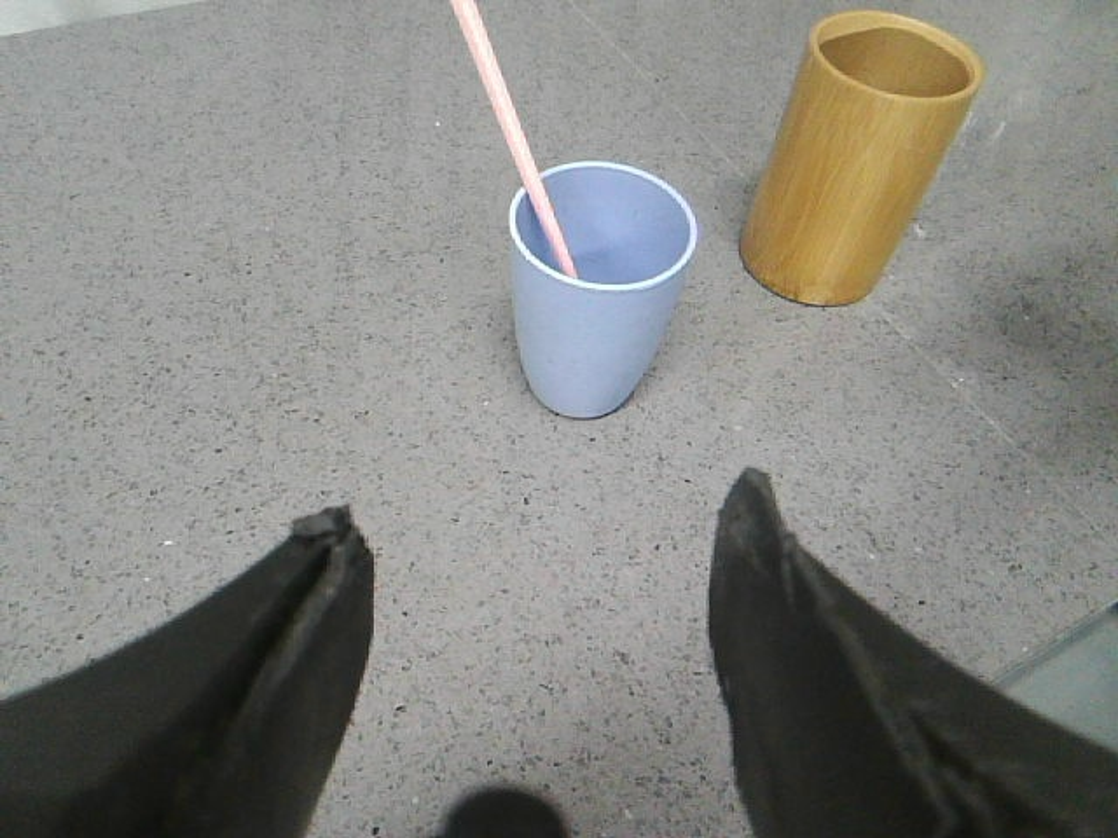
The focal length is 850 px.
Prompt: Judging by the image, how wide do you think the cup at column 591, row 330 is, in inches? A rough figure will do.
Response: 3 inches

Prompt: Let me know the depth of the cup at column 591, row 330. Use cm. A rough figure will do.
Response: 35 centimetres

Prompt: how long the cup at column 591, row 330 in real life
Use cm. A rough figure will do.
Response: 12 centimetres

